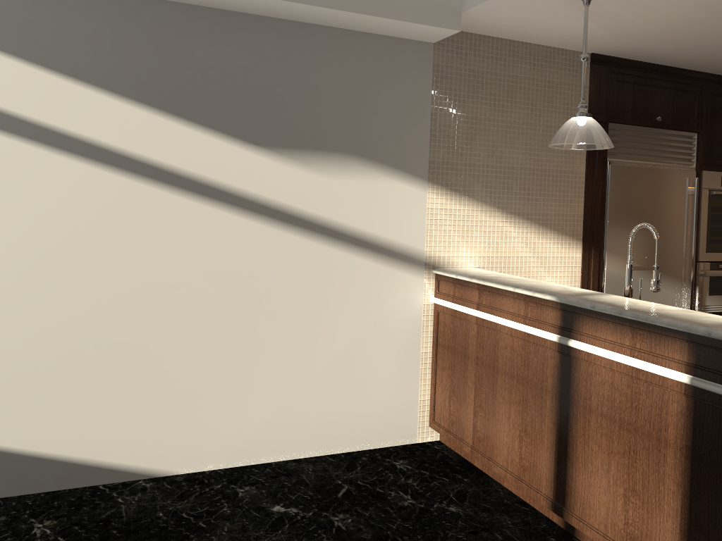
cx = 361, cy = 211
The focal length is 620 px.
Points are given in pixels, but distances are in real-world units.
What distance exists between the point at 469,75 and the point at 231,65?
1515 millimetres

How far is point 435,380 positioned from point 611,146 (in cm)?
177

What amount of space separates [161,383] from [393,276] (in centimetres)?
144

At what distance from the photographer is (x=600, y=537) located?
259 centimetres

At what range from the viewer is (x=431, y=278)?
3885 millimetres

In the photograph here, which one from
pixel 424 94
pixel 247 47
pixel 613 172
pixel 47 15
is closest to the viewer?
pixel 47 15

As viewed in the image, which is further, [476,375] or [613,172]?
[613,172]

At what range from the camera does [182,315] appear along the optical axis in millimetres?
3293

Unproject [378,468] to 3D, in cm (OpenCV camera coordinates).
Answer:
(10, 144, 348)

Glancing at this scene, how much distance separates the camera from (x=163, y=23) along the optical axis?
322cm

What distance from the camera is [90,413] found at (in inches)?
123

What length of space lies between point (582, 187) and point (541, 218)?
1.33 ft

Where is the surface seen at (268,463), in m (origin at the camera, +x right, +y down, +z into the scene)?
(-0.52, 1.41, 3.49)

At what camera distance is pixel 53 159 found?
3.03 meters

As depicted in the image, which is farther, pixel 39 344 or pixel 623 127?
pixel 623 127

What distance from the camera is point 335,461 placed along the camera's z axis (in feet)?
11.7

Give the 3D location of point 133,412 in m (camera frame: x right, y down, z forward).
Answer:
(-1.17, 1.04, 3.21)

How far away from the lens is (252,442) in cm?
346

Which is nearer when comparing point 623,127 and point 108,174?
point 108,174

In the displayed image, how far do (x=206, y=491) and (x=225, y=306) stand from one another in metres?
0.93

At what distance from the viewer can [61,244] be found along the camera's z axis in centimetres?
305

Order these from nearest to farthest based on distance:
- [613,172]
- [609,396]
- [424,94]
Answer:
1. [609,396]
2. [424,94]
3. [613,172]

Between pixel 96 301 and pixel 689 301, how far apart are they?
164 inches
